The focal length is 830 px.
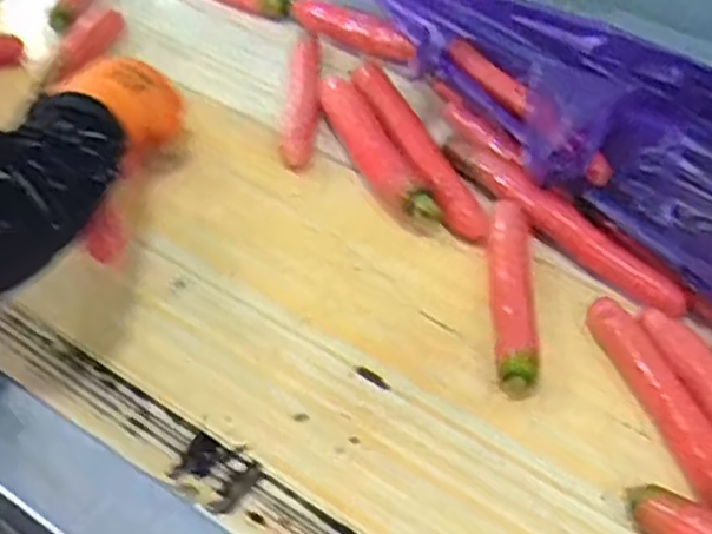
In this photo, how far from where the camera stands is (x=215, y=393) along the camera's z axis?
2.084 feet

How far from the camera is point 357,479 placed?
59.0 cm

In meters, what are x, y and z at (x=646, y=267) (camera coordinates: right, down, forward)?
(0.268, 0.000, 0.752)

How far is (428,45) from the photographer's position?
91.2 centimetres

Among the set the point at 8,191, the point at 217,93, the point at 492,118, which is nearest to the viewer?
the point at 8,191

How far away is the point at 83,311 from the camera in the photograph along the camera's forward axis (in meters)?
0.68

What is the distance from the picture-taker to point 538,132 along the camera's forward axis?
32.21 inches

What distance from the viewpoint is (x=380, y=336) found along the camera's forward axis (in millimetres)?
695

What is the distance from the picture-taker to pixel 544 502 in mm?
588

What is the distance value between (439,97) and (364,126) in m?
0.11

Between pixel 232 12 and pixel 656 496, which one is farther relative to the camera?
pixel 232 12

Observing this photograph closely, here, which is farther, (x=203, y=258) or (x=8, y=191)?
(x=203, y=258)

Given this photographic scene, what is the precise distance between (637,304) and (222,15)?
0.66 meters

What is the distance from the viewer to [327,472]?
1.951 feet

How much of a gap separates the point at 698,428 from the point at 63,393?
479 mm

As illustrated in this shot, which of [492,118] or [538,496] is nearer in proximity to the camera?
[538,496]

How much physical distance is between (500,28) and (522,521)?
0.57 m

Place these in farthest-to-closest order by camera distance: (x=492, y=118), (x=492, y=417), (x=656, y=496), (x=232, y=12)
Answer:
(x=232, y=12)
(x=492, y=118)
(x=492, y=417)
(x=656, y=496)

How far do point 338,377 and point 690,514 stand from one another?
276mm

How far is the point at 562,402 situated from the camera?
657 millimetres

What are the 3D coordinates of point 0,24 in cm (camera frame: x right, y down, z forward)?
(-62.0, -42.4, 146.8)

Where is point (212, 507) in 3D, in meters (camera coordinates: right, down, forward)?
(-0.096, 0.161, 0.556)

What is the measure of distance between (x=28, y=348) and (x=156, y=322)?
3.84 inches
